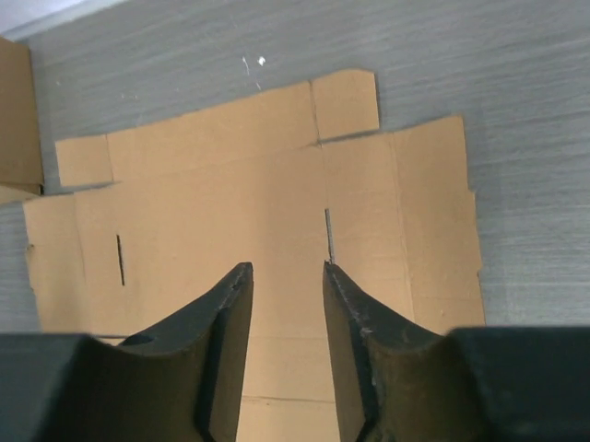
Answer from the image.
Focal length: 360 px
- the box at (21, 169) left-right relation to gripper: left
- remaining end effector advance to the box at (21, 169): 0.254 meters
